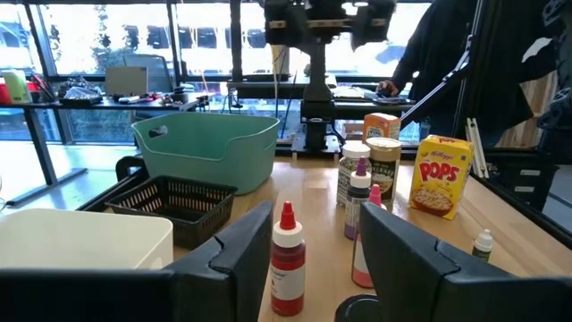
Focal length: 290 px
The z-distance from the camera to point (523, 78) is 1.294 m.
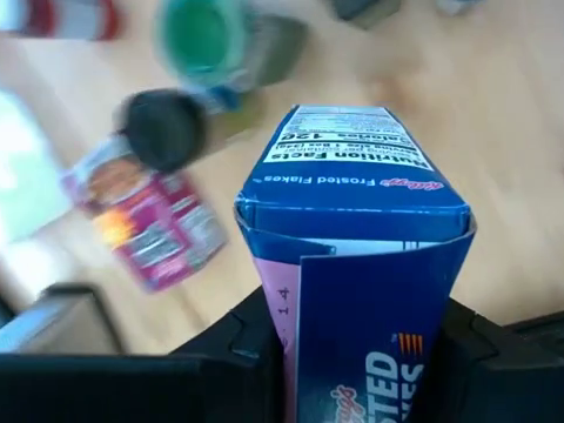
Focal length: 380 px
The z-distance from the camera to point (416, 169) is 0.075 m.
